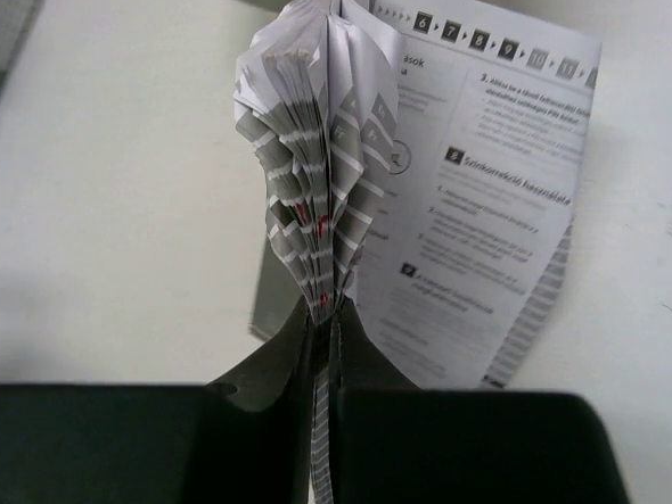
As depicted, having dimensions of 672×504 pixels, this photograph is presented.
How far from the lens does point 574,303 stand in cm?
27.8

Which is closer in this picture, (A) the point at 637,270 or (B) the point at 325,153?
(B) the point at 325,153

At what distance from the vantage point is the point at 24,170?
0.477 m

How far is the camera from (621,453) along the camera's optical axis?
0.265 metres

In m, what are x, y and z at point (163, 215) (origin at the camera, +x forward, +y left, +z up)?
(0.406, 0.155, 0.033)

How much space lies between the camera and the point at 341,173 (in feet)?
0.358

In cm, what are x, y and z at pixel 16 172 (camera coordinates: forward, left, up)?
(48.2, 34.1, 8.5)

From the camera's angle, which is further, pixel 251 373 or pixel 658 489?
pixel 658 489

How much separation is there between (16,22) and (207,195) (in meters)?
0.330

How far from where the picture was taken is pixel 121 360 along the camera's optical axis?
41.0cm

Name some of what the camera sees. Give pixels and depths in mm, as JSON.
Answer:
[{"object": "fanned paper guide", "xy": [313, 149], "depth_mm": 102}]

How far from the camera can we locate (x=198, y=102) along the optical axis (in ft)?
1.319

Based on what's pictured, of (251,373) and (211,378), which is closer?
(251,373)

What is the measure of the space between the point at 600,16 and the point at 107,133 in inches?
16.80

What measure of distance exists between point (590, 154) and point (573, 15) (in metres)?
0.098

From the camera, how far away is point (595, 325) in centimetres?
27.4

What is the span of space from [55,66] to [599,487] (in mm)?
582

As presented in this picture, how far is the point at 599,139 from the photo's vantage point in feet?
0.926
